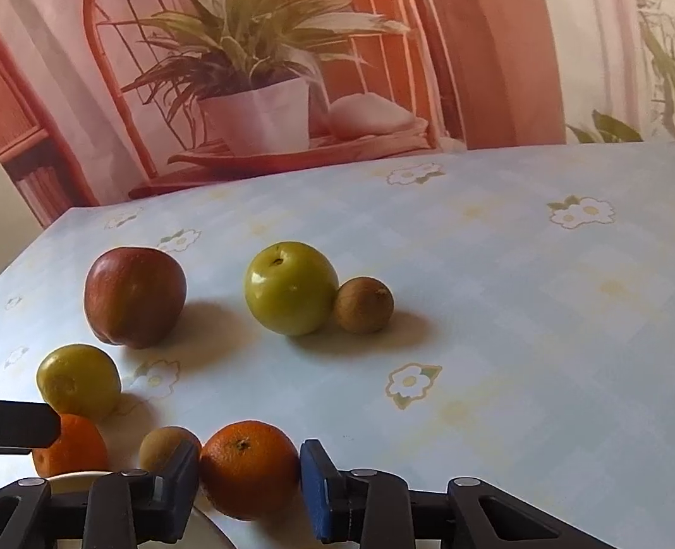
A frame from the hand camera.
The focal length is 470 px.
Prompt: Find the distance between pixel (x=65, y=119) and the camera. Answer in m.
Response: 0.578 m

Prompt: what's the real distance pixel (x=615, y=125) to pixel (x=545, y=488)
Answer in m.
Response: 0.413 m

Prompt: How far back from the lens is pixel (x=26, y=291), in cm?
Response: 40.7 cm

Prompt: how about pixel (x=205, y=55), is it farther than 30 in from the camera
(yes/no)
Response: no

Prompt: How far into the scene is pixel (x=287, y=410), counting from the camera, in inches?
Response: 8.1 in

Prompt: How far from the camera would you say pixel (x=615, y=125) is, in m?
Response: 0.411 m

